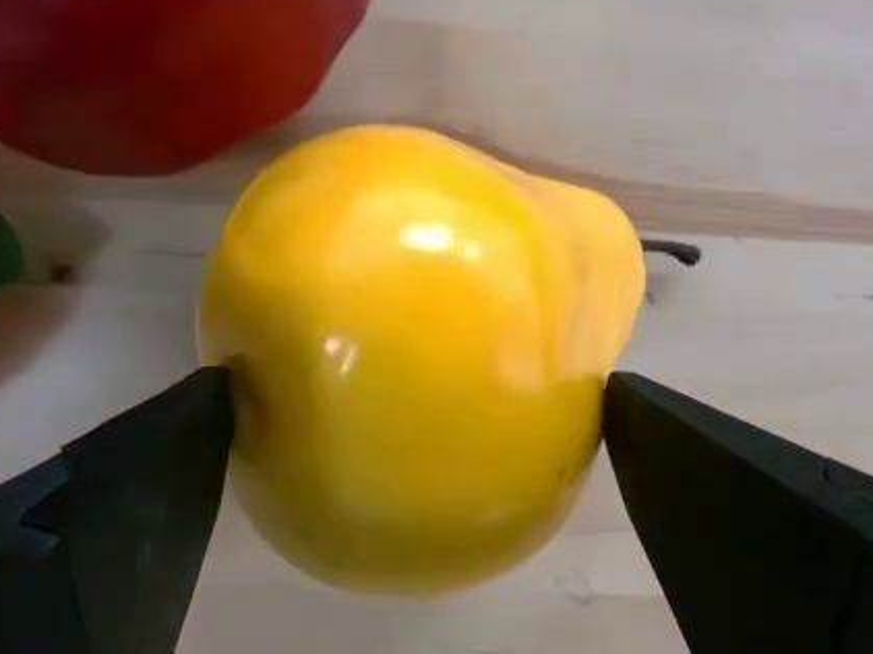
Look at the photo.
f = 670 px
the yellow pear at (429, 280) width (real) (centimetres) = 6.7
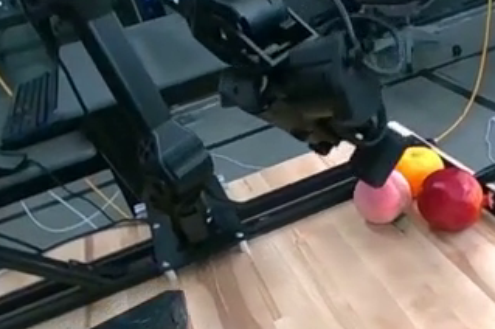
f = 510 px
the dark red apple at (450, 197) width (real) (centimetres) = 8.0
